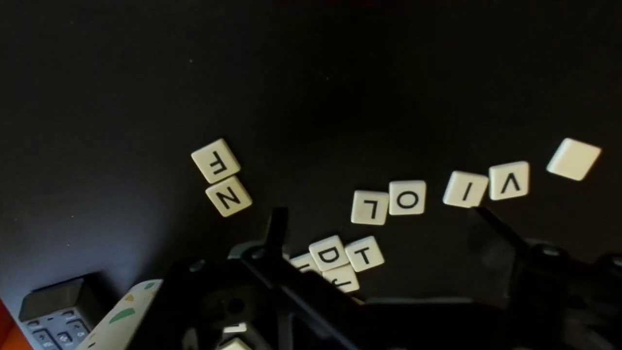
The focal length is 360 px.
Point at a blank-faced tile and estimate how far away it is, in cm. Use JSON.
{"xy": [574, 159], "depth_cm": 18.4}
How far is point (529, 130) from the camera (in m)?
0.18
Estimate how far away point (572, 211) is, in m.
0.20
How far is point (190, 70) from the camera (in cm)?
17.0
